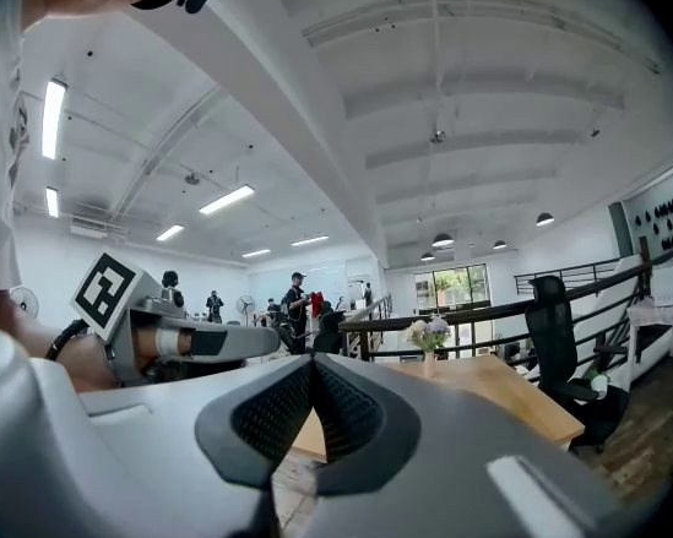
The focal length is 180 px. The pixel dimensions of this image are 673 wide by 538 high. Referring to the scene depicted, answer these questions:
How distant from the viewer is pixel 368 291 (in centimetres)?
578.3

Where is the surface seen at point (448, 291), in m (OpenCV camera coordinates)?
(4.175, 0.829, 6.441)

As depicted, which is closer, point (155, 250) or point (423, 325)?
point (423, 325)

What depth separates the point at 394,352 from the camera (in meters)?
1.23

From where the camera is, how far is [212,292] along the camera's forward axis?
5317mm

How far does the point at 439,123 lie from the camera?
179.6 cm

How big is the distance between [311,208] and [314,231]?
963mm

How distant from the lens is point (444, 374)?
82.8 cm

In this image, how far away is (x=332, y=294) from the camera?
5934 millimetres

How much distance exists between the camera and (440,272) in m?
6.60

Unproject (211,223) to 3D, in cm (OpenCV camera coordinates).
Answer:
(-367.7, -134.6, 465.9)

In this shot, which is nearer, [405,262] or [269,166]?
[269,166]

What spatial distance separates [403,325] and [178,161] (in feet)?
13.37

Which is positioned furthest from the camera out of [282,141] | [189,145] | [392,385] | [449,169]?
[449,169]

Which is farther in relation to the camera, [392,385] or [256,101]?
[256,101]

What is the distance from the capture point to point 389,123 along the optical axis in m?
2.46

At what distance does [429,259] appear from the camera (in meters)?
6.65

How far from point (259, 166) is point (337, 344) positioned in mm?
3343

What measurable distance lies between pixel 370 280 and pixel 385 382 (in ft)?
19.40

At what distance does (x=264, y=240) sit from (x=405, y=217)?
15.956ft

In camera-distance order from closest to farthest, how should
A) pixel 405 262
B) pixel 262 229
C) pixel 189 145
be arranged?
pixel 189 145, pixel 262 229, pixel 405 262

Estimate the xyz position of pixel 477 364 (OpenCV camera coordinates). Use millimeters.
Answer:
(781, 521, 835)

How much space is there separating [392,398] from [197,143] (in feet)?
11.92
